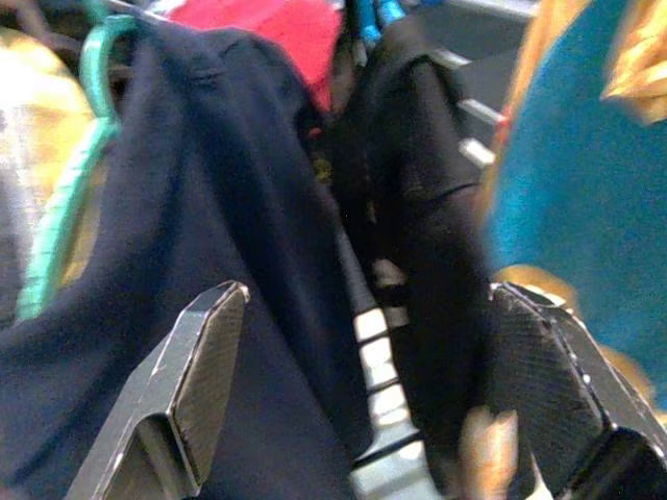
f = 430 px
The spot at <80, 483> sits 61 mm from the camera.
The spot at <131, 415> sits 68 mm from the camera.
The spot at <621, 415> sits 67 mm from the camera.
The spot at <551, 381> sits 81 mm from the camera.
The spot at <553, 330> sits 84 mm from the camera.
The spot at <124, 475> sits 63 mm from the camera.
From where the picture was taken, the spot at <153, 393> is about 72 mm away.
